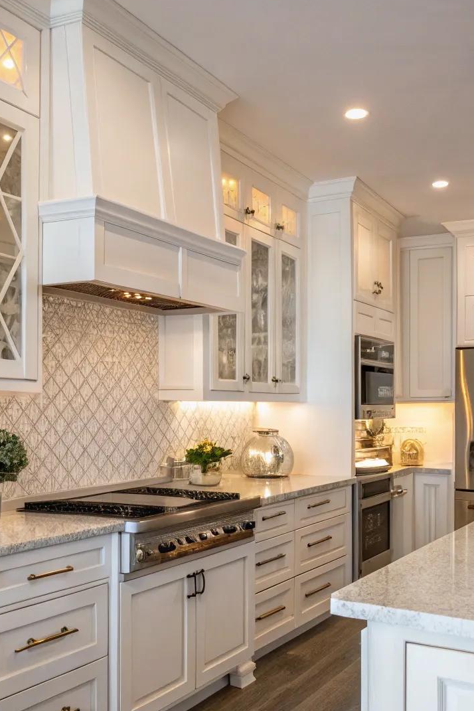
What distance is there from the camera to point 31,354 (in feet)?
8.85

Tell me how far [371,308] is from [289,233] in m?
0.88

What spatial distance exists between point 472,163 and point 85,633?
3525mm

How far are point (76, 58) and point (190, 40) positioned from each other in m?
0.56

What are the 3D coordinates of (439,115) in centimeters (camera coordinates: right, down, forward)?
(103, -121, 383)

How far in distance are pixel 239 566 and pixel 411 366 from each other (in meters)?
3.24

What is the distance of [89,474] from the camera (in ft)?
11.1

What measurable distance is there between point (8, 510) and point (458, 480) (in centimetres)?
375

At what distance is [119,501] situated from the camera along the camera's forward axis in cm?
312

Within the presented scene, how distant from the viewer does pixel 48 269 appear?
2765 mm

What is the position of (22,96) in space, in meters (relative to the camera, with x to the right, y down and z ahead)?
(-0.78, -0.93, 2.73)

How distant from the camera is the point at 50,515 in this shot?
9.07 feet

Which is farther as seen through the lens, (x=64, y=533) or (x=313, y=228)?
(x=313, y=228)

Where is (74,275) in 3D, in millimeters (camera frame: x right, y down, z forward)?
(-601, -293, 2718)

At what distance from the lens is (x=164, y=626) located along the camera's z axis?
2.83 m

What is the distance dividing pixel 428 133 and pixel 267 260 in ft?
3.79

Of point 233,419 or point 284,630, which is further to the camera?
point 233,419

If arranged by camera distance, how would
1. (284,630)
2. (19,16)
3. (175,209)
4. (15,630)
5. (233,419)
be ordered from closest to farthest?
(15,630)
(19,16)
(175,209)
(284,630)
(233,419)

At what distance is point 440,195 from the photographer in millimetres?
5197

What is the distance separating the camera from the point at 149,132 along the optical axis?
125 inches

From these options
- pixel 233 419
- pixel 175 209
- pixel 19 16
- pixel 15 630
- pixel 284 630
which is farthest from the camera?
pixel 233 419

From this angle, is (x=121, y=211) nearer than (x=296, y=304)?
Yes

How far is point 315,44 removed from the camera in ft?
10.3
